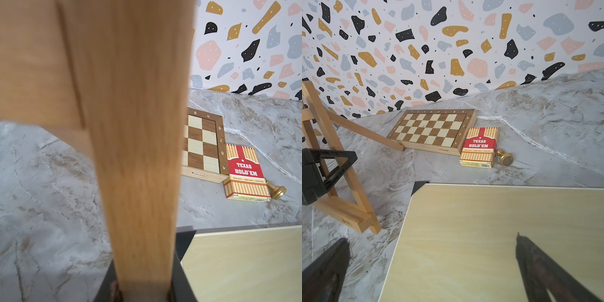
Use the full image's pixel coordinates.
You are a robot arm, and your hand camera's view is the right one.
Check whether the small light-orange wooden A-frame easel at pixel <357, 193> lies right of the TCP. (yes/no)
No
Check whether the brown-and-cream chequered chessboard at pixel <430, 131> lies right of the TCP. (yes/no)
No
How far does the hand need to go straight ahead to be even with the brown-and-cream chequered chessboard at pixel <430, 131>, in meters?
0.352m
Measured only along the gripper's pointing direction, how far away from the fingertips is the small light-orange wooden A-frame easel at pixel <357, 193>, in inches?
7.0in
